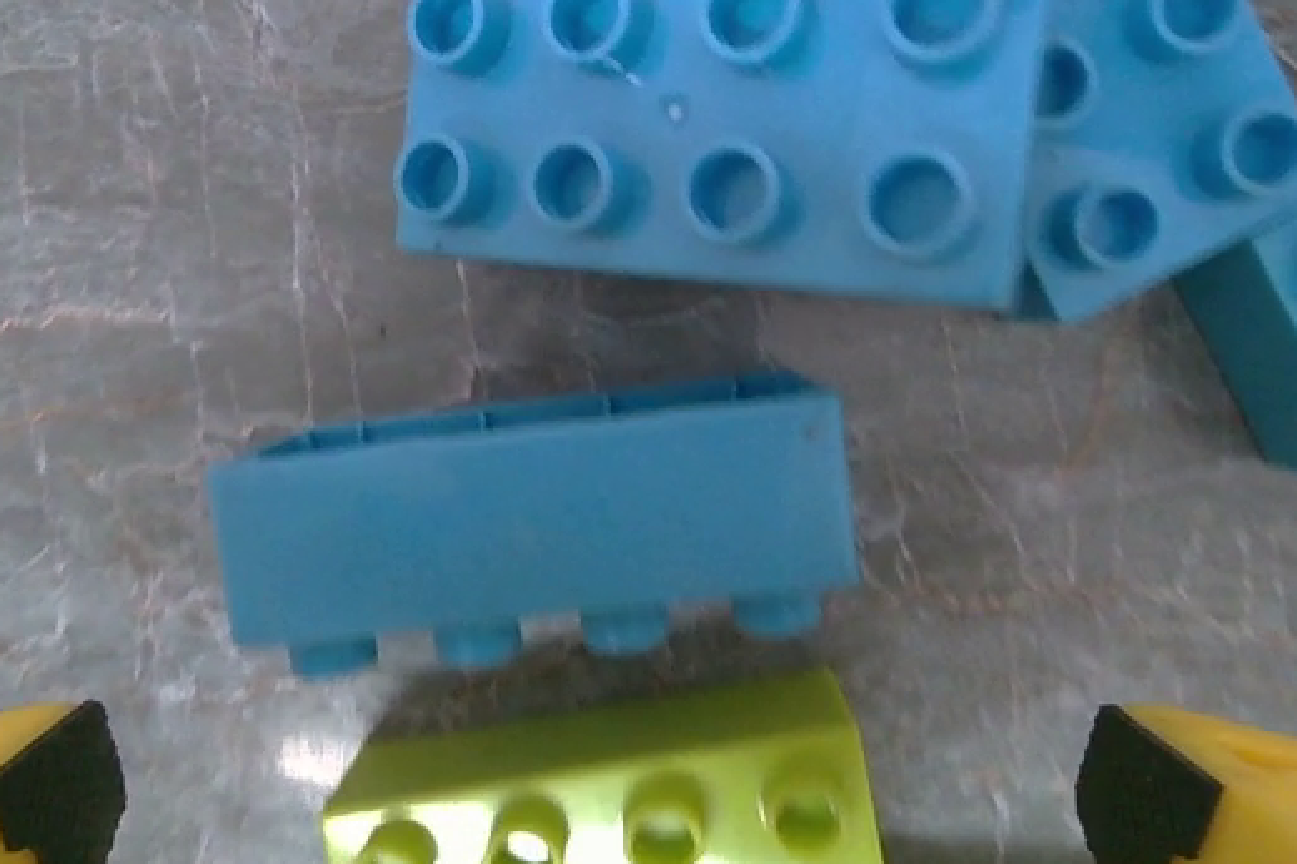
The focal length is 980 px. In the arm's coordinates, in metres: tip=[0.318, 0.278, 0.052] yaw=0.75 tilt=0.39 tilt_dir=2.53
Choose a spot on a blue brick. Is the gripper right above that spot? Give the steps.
Blue brick: at (534, 529)
Spot straight below the gripper: (620, 630)
Error right in the image ≈ -0.007 m
Error up in the image ≈ 0.020 m
Image right, in the arm's axes = (cos(yaw), sin(yaw)) = (cos(0.75), sin(0.75)) = (0.732, 0.682)
Image up, in the arm's axes = (-sin(yaw), cos(yaw)) = (-0.682, 0.732)
Move = error right × image right + error up × image up = -0.007 × (0.732, 0.682) + 0.020 × (-0.682, 0.732) = (-0.019, 0.010) m
Target = tip + move = (0.318, 0.278) + (-0.019, 0.010) = (0.299, 0.288) m
Distance to move = √((-0.019)² + 0.010²) = 0.021 m
Lined up (within 0.02 m)? 0.021 ≥ 0.02, so no
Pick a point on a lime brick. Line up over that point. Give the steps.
Lime brick: at (609, 855)
Spot straight below the gripper: (620, 630)
Error right in the image ≈ -0.001 m
Error up in the image ≈ -0.020 m
Image right, in the arm's axes = (cos(yaw), sin(yaw)) = (cos(0.75), sin(0.75)) = (0.732, 0.682)
Image up, in the arm's axes = (-sin(yaw), cos(yaw)) = (-0.682, 0.732)
Move = error right × image right + error up × image up = -0.001 × (0.732, 0.682) + (-0.020) × (-0.682, 0.732) = (0.013, -0.015) m
Target = tip + move = (0.318, 0.278) + (0.013, -0.015) = (0.331, 0.263) m
Distance to move = √(0.013² + (-0.015)²) = 0.01985 m
Lined up before the move (within 0.02 m)? 0.01985 < 0.02, so yes
